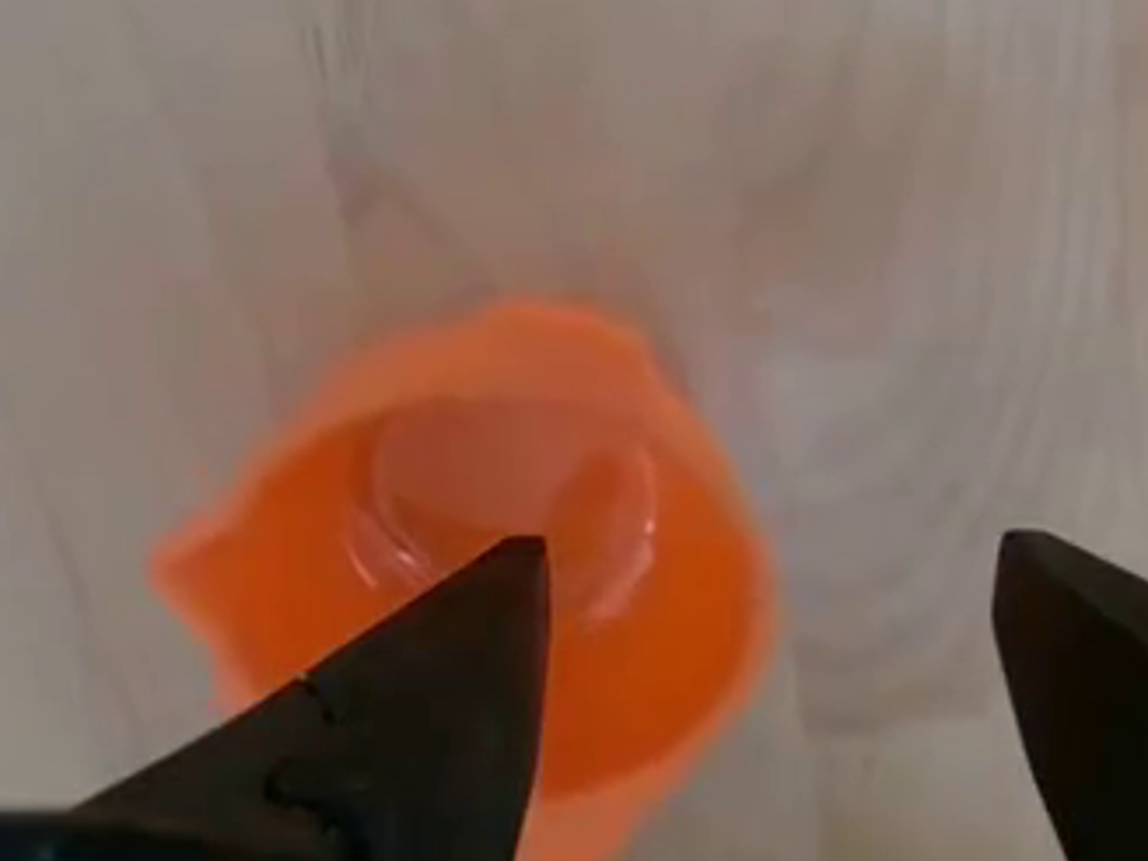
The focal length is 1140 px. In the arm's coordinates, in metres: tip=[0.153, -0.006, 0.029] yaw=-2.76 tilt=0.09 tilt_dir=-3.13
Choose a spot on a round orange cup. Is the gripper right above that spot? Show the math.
Round orange cup: at (649, 666)
Spot straight below the gripper: (724, 405)
Error right in the picture ≈ -0.011 m
Error up in the picture ≈ -0.026 m
Picture right, in the arm's axes = (cos(yaw), sin(yaw)) = (cos(-2.76), sin(-2.76)) = (-0.928, -0.372)
Picture up, in the arm's axes = (-sin(yaw), cos(yaw)) = (0.372, -0.928)
Move = error right × picture right + error up × picture up = -0.011 × (-0.928, -0.372) + (-0.026) × (0.372, -0.928) = (0.001, 0.028) m
New position = tip + move = (0.153, -0.006) + (0.001, 0.028) = (0.154, 0.022) m
Length of the move = √(0.001² + 0.028²) = 0.028 m
Lined up (within 0.02 m)? 0.028 ≥ 0.02, so no
